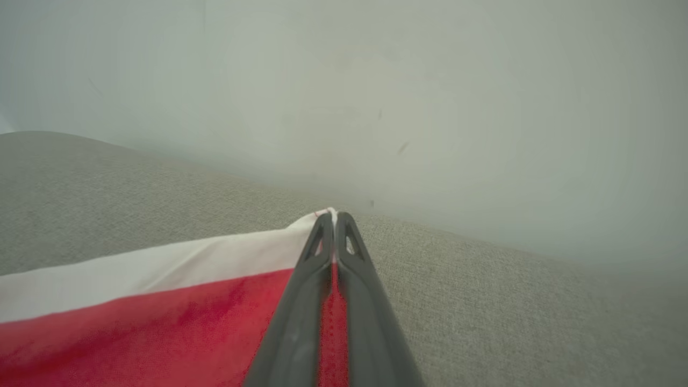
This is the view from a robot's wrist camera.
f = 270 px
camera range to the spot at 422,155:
323 mm
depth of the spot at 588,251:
303 mm
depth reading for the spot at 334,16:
282 mm
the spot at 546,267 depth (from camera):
157 mm
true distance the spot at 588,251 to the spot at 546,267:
221 mm
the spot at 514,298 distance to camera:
134 mm
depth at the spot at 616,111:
231 mm
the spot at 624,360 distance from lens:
107 mm
